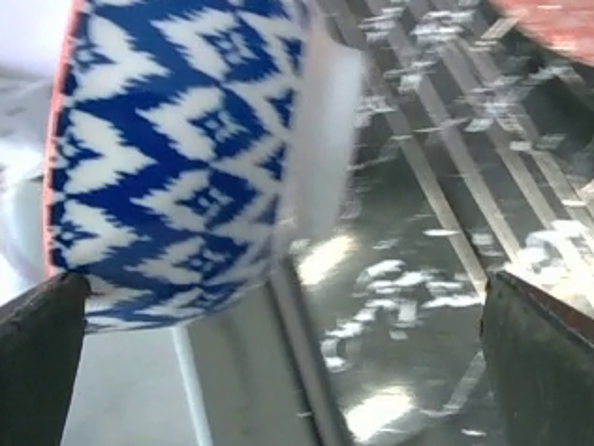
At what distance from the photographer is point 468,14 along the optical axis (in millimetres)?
454

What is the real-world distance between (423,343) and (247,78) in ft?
1.125

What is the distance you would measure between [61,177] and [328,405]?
40.6 cm

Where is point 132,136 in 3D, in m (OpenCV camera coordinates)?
(-0.030, -0.016, 0.134)

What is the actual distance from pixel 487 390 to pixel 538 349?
32.0 cm

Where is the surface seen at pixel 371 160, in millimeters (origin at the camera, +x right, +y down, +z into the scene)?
(51, -43, 507)

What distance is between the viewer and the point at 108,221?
0.449ft

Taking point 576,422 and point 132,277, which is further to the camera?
point 132,277

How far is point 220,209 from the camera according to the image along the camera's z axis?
0.464ft

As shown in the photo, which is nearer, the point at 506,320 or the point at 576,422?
the point at 576,422

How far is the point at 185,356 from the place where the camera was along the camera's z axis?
0.651 m

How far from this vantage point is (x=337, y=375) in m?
0.510

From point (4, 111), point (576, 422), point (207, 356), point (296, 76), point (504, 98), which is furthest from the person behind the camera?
point (207, 356)

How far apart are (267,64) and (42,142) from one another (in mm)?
440

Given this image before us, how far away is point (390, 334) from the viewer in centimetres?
47.8

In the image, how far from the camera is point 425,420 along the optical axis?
1.477 feet

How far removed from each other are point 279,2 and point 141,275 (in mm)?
62

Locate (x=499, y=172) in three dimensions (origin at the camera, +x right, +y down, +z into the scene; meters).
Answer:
(0.117, -0.030, 0.426)

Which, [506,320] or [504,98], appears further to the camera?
[504,98]

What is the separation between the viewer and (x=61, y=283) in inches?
5.35

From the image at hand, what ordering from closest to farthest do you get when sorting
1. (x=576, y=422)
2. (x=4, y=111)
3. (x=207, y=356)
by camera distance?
(x=576, y=422) < (x=4, y=111) < (x=207, y=356)

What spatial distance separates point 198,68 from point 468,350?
333 mm

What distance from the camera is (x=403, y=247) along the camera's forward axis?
1.564ft
